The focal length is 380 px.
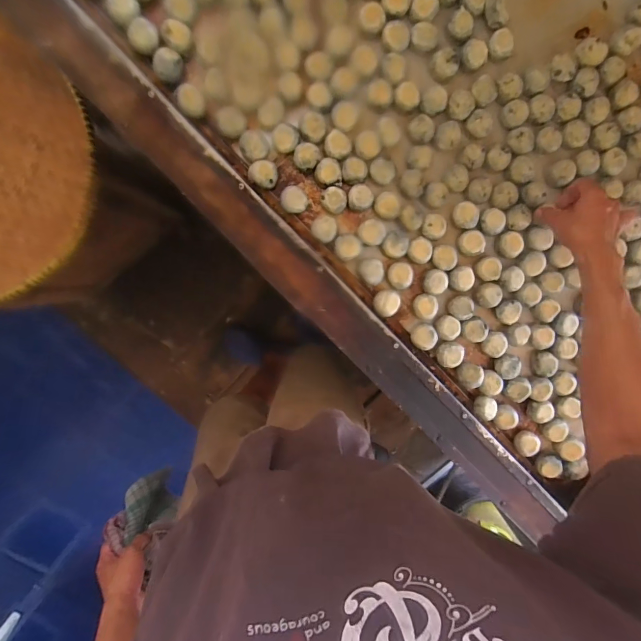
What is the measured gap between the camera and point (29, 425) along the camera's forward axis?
1.568 m

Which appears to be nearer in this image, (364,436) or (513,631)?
(513,631)

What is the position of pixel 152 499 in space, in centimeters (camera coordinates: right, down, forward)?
(-28.6, 30.6, 65.4)

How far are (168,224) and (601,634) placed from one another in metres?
1.358

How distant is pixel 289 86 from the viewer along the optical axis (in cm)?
53.0

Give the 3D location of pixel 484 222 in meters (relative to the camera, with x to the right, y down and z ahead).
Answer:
(0.251, -0.150, 0.587)

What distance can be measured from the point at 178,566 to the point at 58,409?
161.9 centimetres

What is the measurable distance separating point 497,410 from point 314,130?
1.709 ft

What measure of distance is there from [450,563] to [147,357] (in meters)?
1.304

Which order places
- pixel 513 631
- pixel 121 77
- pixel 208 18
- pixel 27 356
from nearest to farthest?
pixel 513 631 < pixel 121 77 < pixel 208 18 < pixel 27 356

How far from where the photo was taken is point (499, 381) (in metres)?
0.616

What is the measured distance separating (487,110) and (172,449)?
4.985 feet

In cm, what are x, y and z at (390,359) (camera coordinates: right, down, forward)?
(9.9, 5.5, 54.0)

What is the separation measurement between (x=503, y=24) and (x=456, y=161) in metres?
0.183

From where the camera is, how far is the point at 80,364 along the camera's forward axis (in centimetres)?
171.8

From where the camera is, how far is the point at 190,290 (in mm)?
1352

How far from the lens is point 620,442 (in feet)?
1.146

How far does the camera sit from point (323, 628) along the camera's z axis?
0.817ft

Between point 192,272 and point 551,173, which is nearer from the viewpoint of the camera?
point 551,173

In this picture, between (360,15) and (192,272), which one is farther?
(192,272)

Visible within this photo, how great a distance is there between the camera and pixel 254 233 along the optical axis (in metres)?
0.522

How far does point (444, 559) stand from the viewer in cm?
26.4

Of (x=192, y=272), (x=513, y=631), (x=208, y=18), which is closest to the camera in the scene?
(x=513, y=631)
